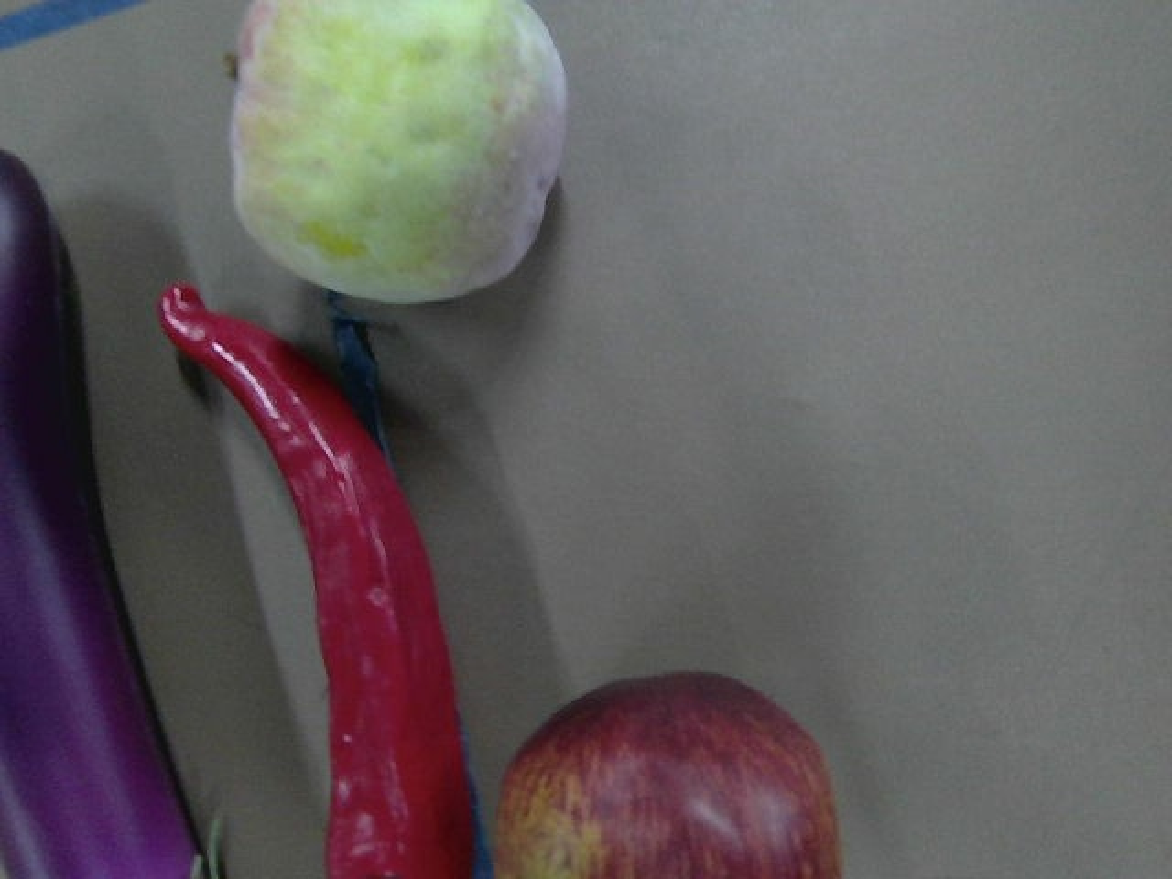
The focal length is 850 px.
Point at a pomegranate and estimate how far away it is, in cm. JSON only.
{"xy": [667, 779], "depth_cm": 15.3}
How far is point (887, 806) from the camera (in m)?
0.206
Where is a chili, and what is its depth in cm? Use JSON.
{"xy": [368, 605], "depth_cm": 19.5}
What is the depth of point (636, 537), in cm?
21.6
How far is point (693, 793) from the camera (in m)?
0.152
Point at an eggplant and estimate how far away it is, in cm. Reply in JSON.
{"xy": [57, 605], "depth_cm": 20.6}
